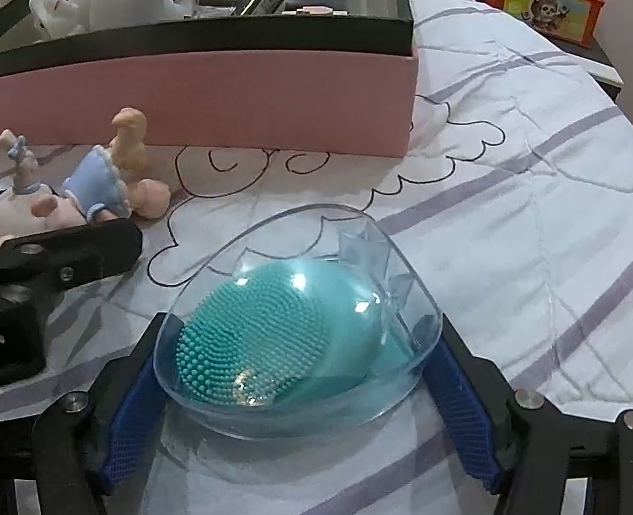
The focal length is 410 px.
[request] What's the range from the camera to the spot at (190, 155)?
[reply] It's roughly 16.4 centimetres from the lens.
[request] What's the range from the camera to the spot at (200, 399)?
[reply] It's roughly 9.0 centimetres from the lens.
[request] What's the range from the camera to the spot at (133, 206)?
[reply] It's roughly 13.6 centimetres from the lens.
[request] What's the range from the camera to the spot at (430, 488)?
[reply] It's roughly 9.1 centimetres from the lens.
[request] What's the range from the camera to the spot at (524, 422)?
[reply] It's roughly 7.1 centimetres from the lens.
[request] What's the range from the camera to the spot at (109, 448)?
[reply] It's roughly 6.6 centimetres from the lens.
